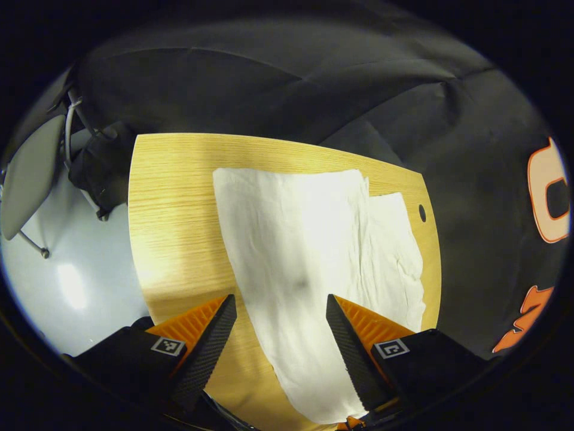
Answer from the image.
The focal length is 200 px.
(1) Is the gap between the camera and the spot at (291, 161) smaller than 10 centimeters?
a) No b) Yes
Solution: a
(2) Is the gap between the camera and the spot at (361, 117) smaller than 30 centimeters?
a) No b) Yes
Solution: a
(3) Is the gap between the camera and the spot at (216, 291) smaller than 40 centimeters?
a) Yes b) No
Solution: a
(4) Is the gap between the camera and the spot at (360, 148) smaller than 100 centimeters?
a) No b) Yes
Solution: b
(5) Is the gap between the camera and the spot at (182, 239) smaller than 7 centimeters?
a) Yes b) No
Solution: b
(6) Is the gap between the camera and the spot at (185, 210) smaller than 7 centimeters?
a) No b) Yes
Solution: a
